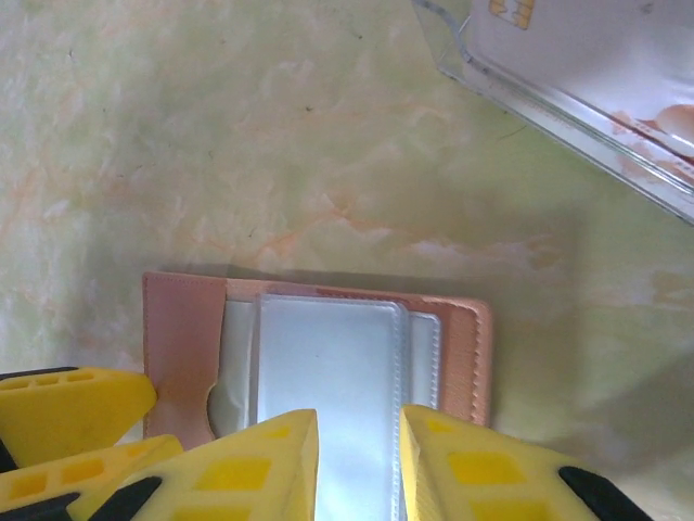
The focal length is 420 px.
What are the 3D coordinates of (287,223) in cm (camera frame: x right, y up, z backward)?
(-2.4, 1.5, -16.1)

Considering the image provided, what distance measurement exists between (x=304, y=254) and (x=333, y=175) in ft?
0.101

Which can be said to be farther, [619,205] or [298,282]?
[298,282]

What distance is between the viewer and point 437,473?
0.063m

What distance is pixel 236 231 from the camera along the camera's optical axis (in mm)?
175

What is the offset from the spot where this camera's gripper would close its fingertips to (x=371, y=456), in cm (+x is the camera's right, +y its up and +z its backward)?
(0.5, -2.5, -4.0)

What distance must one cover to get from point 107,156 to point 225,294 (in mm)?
115

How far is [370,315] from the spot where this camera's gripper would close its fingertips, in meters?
0.045

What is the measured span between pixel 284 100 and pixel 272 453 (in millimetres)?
132

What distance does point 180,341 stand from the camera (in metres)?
0.191

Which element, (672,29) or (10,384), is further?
(10,384)

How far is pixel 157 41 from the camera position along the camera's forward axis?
0.203m

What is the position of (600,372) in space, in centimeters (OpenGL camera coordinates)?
(6.5, -2.9, -10.9)

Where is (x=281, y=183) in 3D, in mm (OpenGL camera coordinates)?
(-26, 30, -163)

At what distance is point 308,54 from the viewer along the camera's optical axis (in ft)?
0.516

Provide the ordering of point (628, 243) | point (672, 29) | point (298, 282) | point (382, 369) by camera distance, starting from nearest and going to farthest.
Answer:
point (672, 29) → point (628, 243) → point (382, 369) → point (298, 282)

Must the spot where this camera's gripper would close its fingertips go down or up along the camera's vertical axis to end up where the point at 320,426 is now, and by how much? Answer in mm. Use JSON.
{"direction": "down", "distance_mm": 19}

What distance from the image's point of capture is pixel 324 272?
0.499ft

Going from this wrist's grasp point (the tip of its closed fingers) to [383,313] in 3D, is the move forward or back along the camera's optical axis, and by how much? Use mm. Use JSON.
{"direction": "forward", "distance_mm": 38}

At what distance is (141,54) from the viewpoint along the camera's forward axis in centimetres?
20.9

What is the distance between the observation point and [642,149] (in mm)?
95

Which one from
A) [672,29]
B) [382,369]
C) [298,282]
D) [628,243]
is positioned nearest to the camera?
[672,29]

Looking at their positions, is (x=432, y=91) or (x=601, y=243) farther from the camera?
(x=432, y=91)

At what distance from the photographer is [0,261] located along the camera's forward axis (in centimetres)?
28.8

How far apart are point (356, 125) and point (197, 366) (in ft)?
0.400

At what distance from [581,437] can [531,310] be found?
0.035m

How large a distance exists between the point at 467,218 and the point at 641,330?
0.173 feet
